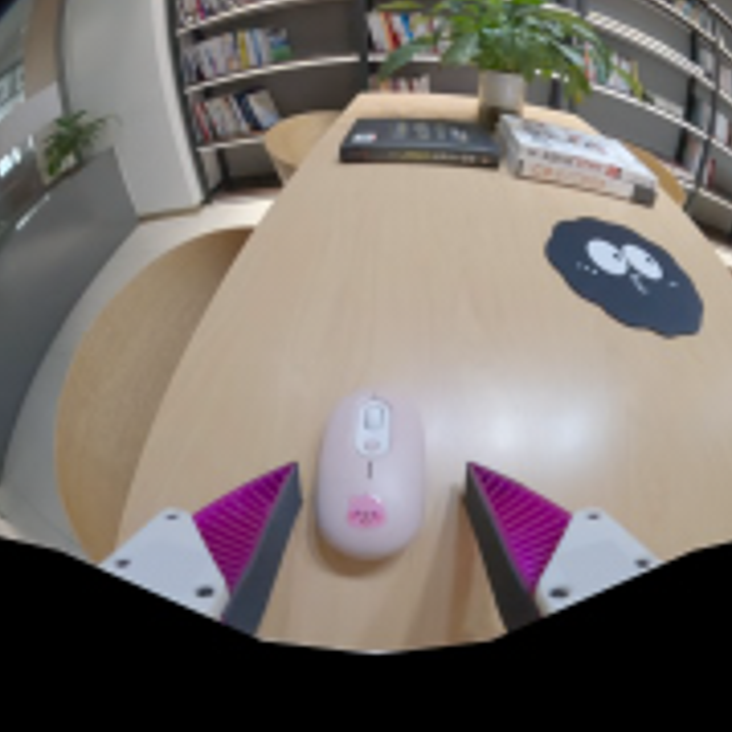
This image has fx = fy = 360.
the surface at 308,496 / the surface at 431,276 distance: 22 centimeters.
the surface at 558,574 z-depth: 7 centimeters.
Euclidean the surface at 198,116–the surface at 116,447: 227 centimeters.
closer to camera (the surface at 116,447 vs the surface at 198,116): The surface at 116,447.
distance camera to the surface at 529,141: 42 centimeters.
